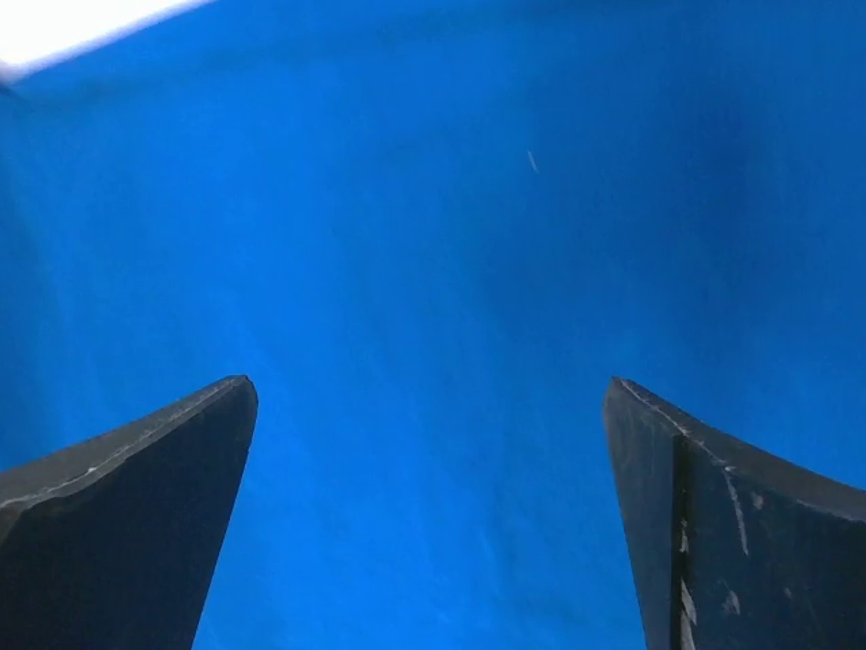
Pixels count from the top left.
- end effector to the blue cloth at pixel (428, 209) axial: 9cm.
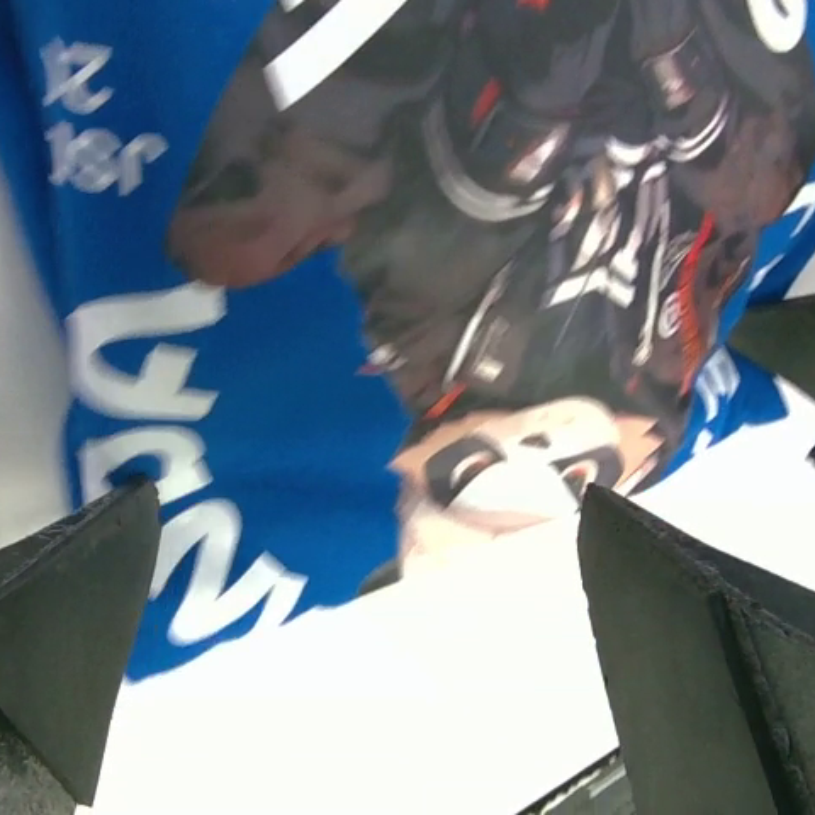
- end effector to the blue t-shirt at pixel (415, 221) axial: 4cm.
